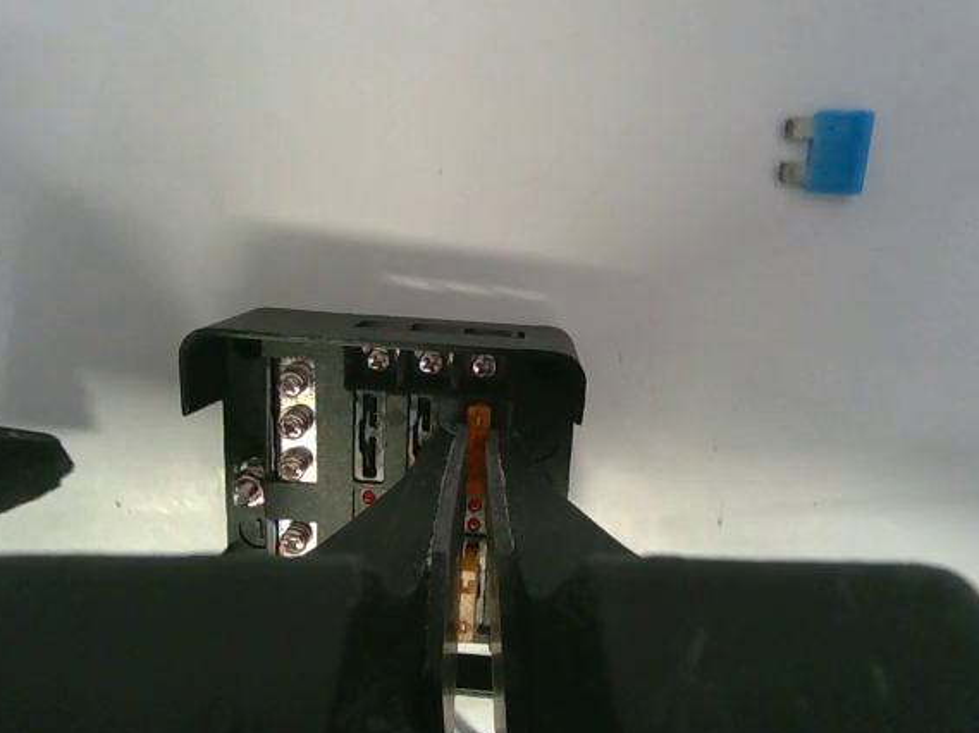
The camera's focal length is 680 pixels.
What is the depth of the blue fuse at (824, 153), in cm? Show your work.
Real span ~ 1.9 cm
Edge pixels: (818, 193), (831, 110)
Span in pixels = sqrt((831 - 818)**2 + (193 - 110)**2) = 84 px
Depth = focal length * real span / span in pixels = 680 * 1.9 / 84 = 15.4 cm
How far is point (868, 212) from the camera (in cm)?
16.0
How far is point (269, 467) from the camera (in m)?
0.160
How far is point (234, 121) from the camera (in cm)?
16.4
